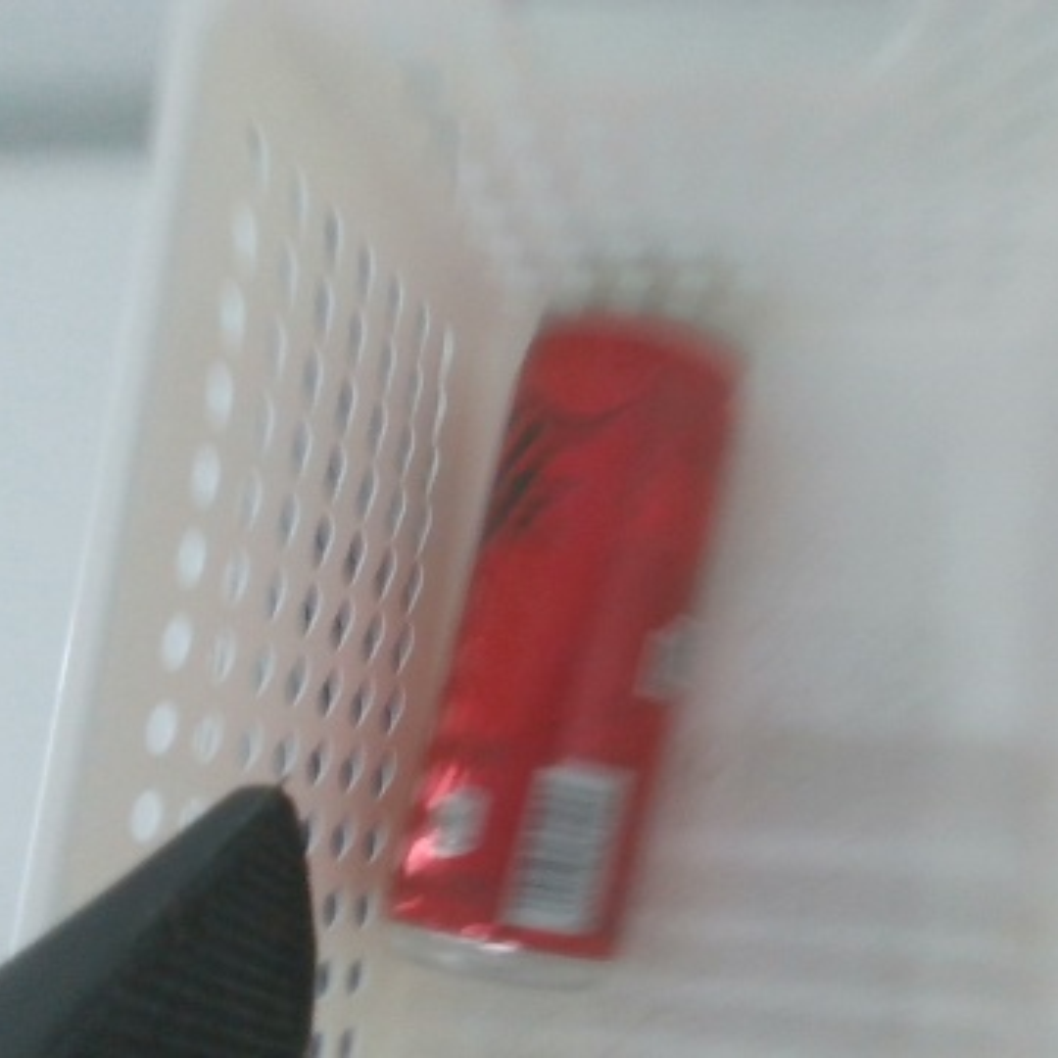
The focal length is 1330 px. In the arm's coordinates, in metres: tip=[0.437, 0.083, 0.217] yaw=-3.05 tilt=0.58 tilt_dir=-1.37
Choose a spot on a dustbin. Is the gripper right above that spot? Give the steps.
Dustbin: pixel (277, 530)
Spot straight below the gripper: (766, 834)
Gap right in the image: about -0.090 m
Gap up in the image: about 0.061 m
Image right, in the arm's axes = (cos(yaw), sin(yaw)) = (cos(-3.05), sin(-3.05)) = (-0.996, -0.091)
Image up, in the arm's axes = (-sin(yaw), cos(yaw)) = (0.091, -0.996)
Move = gap right * image right + gap up * image up = -0.090 * (-0.996, -0.091) + 0.061 * (0.091, -0.996) = (0.095, -0.053) m
Goal = tip + move = (0.437, 0.083) + (0.095, -0.053) = (0.532, 0.030) m
Length of the move = sqrt(0.095^2 + (-0.053)^2) = 0.109 m
Lined up (within 0.02 m)? 0.109 >= 0.02, so no
